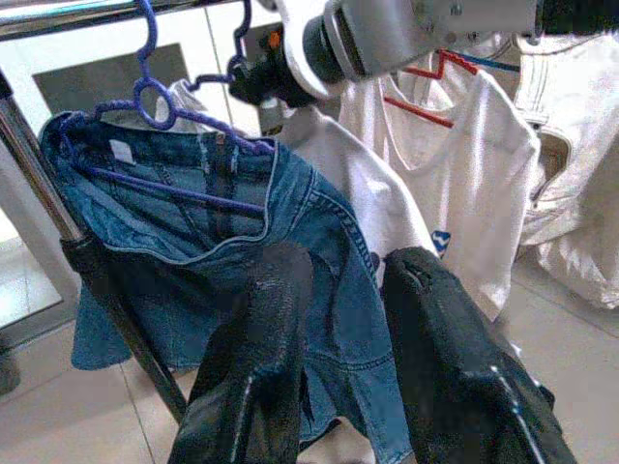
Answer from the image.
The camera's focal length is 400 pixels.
(1) The spot at (348, 337) or the spot at (407, 26), which one's closer?
Solution: the spot at (407, 26)
(2) Guess how far the spot at (31, 183) is from the lens.
Solution: 11.7 inches
(3) Estimate how far from the lens the spot at (402, 275) is.
Solution: 3.3 inches
(4) depth from camera for the spot at (73, 63)
Solution: 25.7 inches
(5) Depth of the spot at (115, 123) from the viewer?
Solution: 14.0 inches
(6) Give me the direct distance from the spot at (407, 26) to the spot at (402, 275).
Solution: 7.3 inches
